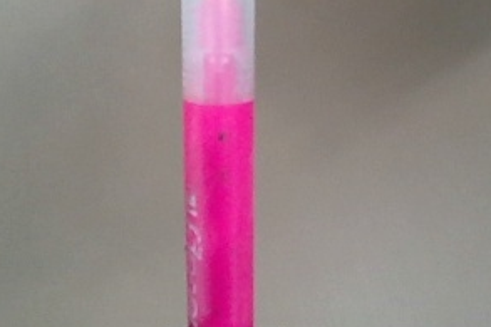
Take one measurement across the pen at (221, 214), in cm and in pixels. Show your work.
Real span ≈ 1.4 cm
Endpoints: (186, 214), (255, 214)
Span in the image = 255 - 186 = 69 px
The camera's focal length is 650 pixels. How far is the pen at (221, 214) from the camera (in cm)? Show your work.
Distance from the camera = focal length × real span / span in the image = 650 × 1.4 / 69 = 13.2 cm
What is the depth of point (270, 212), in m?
0.316
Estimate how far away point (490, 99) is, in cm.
28.4
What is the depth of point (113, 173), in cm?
30.0
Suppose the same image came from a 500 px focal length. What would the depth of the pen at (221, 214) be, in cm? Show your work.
Distance from the camera = focal length × real span / span in the image = 500 × 1.4 / 69 = 10.1 cm
